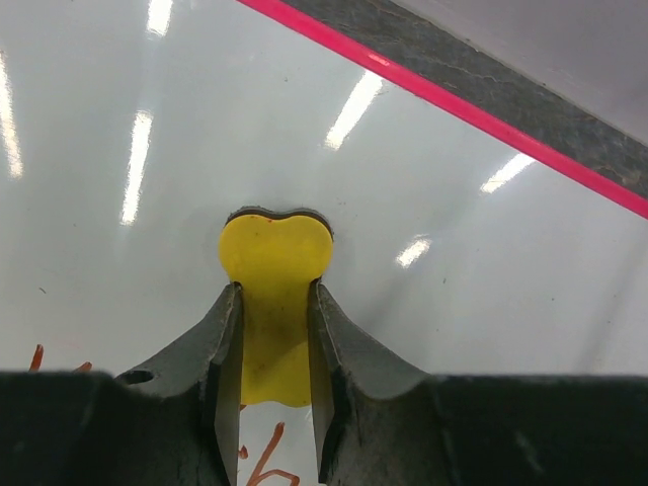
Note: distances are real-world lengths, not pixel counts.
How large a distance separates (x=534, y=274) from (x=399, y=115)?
0.276ft

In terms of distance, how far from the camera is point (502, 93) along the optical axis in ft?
1.58

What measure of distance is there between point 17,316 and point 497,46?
52.1 centimetres

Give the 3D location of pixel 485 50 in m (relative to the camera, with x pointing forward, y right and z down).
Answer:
(0.494, 0.175, -0.210)

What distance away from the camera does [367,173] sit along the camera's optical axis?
152mm

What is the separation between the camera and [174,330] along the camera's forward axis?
0.531 ft

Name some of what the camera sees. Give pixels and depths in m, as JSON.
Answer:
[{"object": "yellow eraser", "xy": [275, 248], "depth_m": 0.141}]

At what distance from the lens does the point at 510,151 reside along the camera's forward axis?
157mm

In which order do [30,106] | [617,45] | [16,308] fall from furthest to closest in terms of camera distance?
[617,45] > [16,308] > [30,106]

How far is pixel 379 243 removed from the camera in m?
0.16

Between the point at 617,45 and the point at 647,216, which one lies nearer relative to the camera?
the point at 647,216

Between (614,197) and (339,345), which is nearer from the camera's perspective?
(339,345)

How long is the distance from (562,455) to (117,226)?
0.14 m

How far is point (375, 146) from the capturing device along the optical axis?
14.9cm

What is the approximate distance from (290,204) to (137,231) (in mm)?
54

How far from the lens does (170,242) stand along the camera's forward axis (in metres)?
0.15

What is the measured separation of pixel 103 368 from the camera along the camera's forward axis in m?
0.16

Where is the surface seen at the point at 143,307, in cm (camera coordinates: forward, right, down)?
(15.7, -6.7, 2.4)
